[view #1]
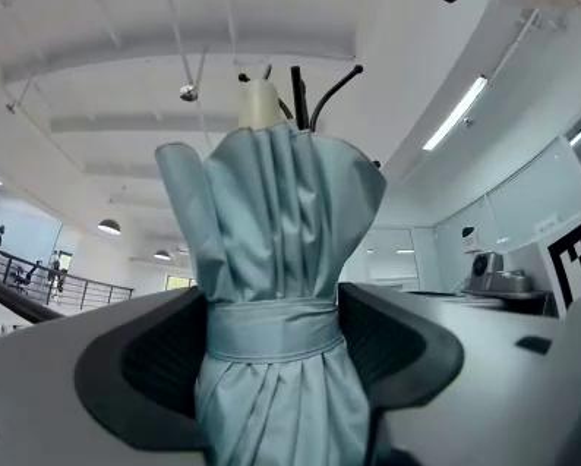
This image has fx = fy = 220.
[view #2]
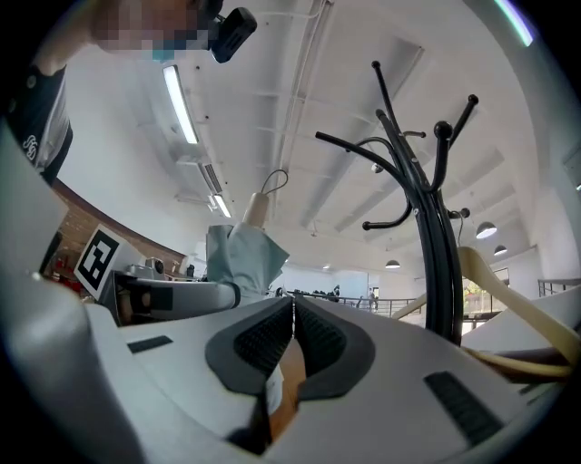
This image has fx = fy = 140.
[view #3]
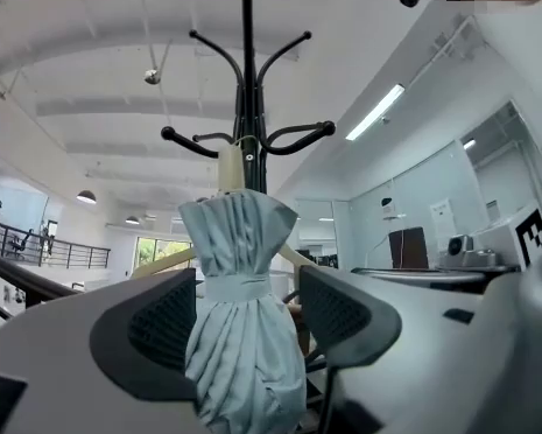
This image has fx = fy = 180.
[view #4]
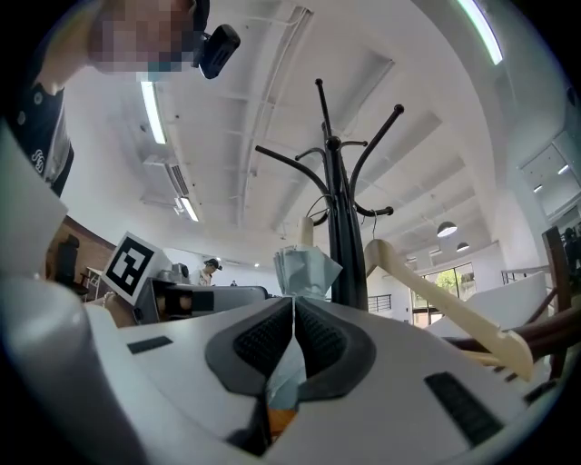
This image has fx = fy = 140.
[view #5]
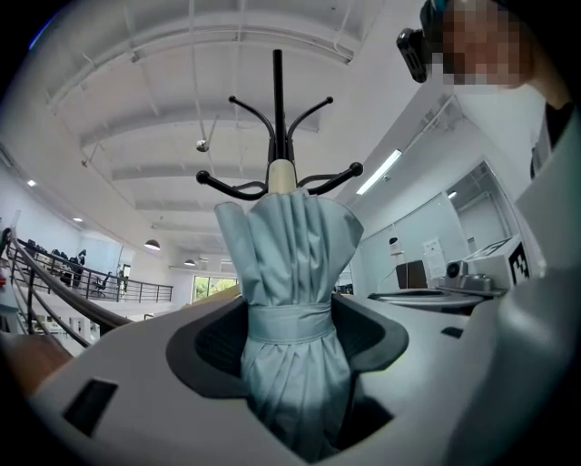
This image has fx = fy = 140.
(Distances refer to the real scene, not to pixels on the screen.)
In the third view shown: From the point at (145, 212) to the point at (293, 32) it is 6.3 m.
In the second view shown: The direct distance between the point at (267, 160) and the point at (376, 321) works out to 2.9 m.
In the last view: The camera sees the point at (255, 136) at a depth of 2.1 m.
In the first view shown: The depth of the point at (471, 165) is 2.4 m.
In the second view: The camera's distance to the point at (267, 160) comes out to 2.5 m.
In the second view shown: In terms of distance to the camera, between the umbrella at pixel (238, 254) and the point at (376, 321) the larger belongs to the umbrella at pixel (238, 254).
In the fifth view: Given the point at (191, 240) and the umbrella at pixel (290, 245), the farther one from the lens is the point at (191, 240).
